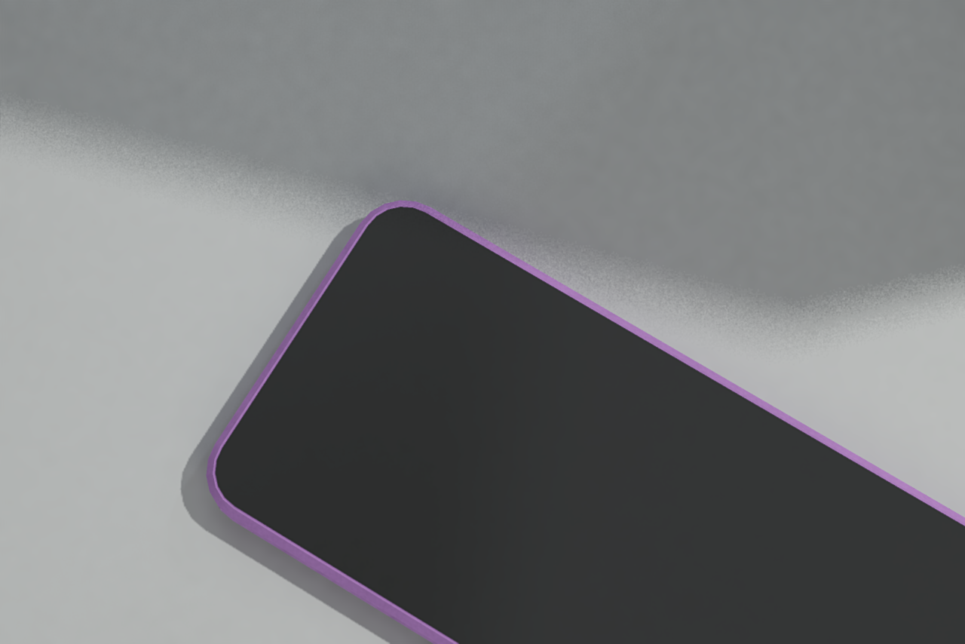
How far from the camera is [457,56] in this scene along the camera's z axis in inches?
16.96

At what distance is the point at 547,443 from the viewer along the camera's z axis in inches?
15.73

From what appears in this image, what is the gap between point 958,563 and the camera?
39.4 cm

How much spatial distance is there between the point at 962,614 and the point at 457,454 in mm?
105

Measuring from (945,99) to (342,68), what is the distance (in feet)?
0.430

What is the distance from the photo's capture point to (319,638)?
1.301ft

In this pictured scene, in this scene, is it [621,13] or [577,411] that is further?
[621,13]

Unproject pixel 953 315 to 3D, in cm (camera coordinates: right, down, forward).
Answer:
(9.9, -0.1, 41.7)

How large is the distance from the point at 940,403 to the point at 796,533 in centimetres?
4.4

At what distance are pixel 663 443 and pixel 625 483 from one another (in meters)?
0.011

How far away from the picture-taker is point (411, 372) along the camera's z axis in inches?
15.87

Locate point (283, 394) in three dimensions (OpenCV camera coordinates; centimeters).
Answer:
(-4.0, 1.5, 40.1)

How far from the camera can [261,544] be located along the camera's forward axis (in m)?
0.401

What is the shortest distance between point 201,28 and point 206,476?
0.331 ft

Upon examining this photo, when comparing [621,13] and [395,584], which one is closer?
[395,584]

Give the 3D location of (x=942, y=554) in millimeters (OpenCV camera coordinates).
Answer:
(92, 46, 395)

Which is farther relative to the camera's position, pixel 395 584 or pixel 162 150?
pixel 162 150

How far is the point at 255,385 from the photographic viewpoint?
0.403 m

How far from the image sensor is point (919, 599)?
15.45 inches

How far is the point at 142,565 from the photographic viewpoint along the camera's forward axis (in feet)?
1.312

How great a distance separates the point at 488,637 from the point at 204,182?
0.376ft
